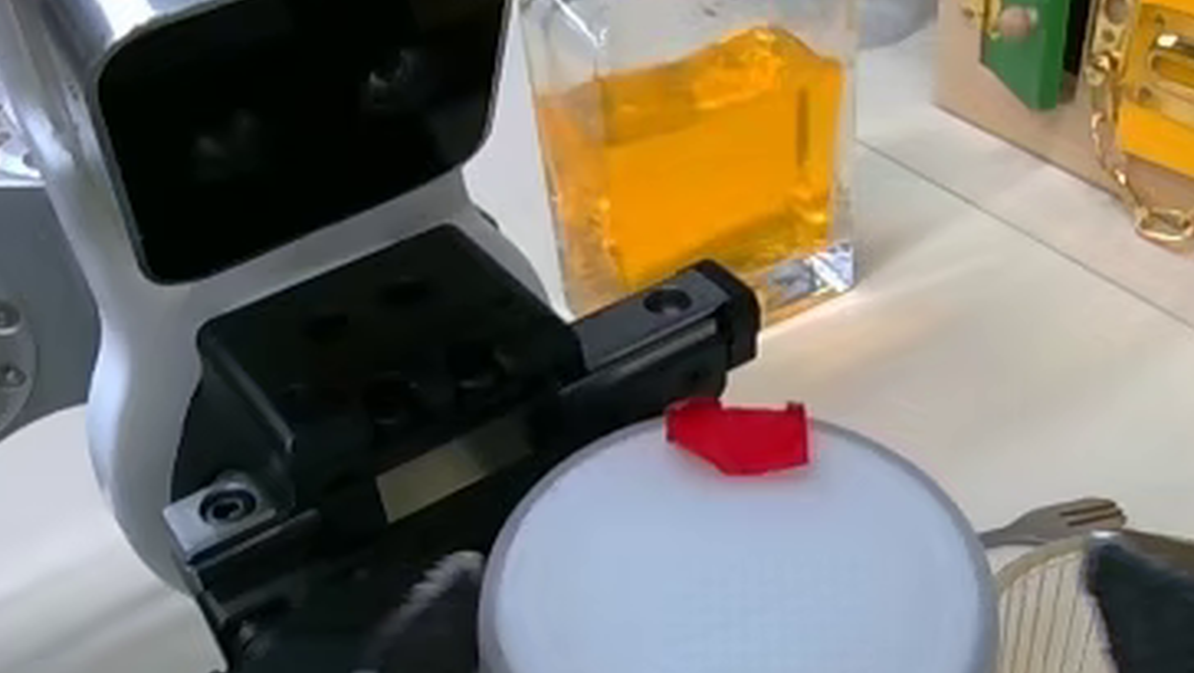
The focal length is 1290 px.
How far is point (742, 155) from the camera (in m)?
0.394
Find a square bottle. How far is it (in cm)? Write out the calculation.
Location: (693, 116)
Endpoints: (528, 83), (849, 93)
Size in pixels = √((849 − 528)² + (93 − 83)²) = 321 px
Physical size ≈ 9.8 cm
Distance from the camera = focal length × physical size / size in pixels = 1290 × 9.8 / 321 = 39.4 cm
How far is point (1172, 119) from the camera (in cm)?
43.2
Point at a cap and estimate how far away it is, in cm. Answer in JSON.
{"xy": [736, 625], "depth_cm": 9.6}
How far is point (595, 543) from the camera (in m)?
0.103
